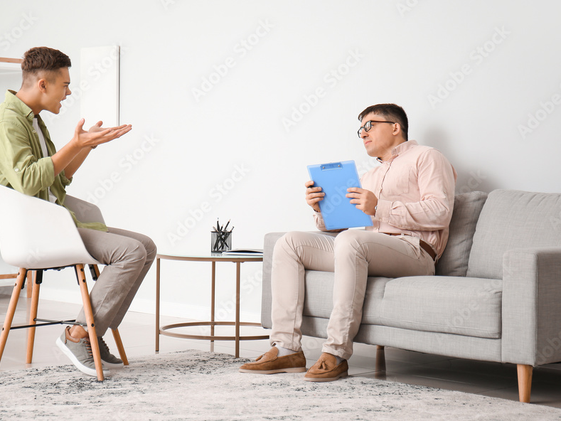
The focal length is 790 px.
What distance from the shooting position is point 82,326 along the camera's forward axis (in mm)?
2978

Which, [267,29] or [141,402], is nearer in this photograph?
[141,402]

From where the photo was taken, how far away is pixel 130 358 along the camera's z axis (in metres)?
3.49

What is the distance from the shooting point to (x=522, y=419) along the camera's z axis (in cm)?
243

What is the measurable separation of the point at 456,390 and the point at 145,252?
1.27 metres

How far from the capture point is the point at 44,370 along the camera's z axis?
313 centimetres

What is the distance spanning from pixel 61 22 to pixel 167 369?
3.35 metres

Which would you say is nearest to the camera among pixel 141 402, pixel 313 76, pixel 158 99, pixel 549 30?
pixel 141 402

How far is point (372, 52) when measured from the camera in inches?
159

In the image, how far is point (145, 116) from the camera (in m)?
5.18

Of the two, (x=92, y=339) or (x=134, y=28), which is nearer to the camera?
(x=92, y=339)

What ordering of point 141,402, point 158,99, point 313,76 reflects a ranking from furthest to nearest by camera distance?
point 158,99 > point 313,76 > point 141,402

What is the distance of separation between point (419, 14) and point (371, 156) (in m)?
0.77

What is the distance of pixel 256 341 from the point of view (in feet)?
13.6

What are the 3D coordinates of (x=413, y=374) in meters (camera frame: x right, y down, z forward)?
(0.55, 0.68, 3.30)

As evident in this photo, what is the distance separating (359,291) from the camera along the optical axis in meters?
3.06

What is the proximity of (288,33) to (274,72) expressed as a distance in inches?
9.2

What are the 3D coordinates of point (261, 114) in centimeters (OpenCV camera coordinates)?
(-11, -55, 457)

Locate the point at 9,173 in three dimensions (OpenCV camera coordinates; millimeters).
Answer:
(-979, -132, 2846)

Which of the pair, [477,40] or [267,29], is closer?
[477,40]

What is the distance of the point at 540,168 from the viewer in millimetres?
3481

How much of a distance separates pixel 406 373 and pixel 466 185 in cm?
97

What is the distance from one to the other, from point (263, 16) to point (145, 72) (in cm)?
102
